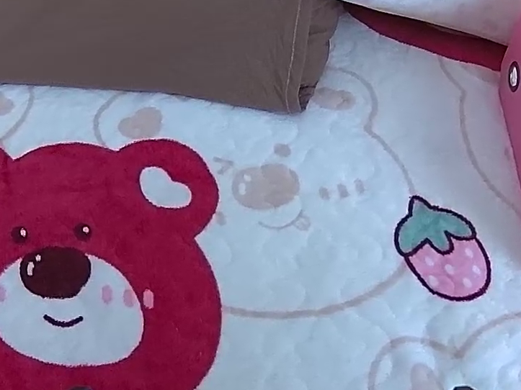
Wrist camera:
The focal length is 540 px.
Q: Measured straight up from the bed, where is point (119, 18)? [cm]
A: ~6.3 cm
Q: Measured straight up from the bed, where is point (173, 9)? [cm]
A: ~6.8 cm
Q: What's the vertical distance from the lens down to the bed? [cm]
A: ~33.1 cm
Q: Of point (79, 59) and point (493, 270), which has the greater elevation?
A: point (79, 59)
